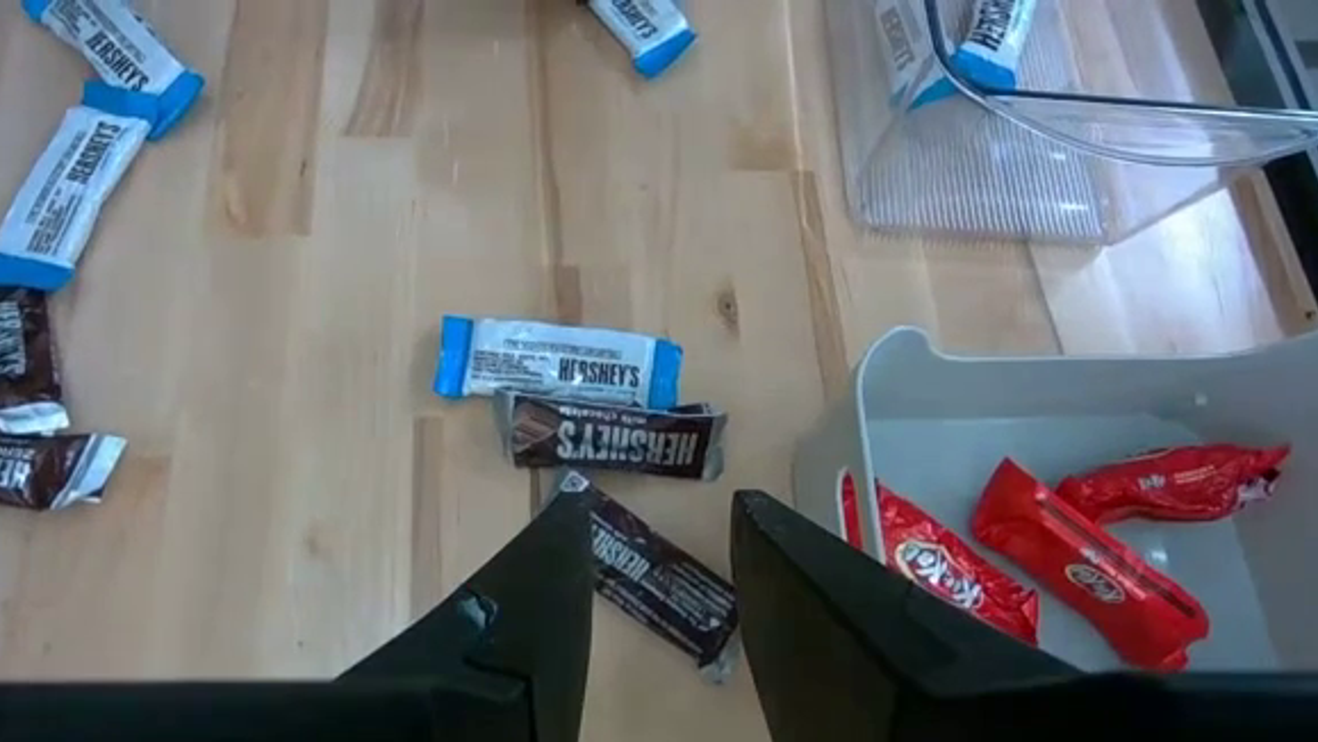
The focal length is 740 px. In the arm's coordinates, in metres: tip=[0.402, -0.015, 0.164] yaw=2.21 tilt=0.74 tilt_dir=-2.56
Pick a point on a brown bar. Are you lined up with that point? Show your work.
Brown bar: pixel (659, 579)
Where the gripper would land if lowered vertically: (616, 632)
Offset right in the picture ≈ 0.014 m
Offset up in the picture ≈ 0.017 m
Picture right, in the arm's axes = (cos(yaw), sin(yaw)) = (cos(2.21), sin(2.21)) = (-0.597, 0.803)
Picture up, in the arm's axes = (-sin(yaw), cos(yaw)) = (-0.803, -0.597)
Move = offset right × picture right + offset up × picture up = 0.014 × (-0.597, 0.803) + 0.017 × (-0.803, -0.597) = (-0.022, 0.001) m
New position = tip + move = (0.402, -0.015) + (-0.022, 0.001) = (0.380, -0.014) m
Length of the move = √((-0.022)² + 0.001²) = 0.022 m
Lined up (within 0.02 m)? 0.022 ≥ 0.02, so no
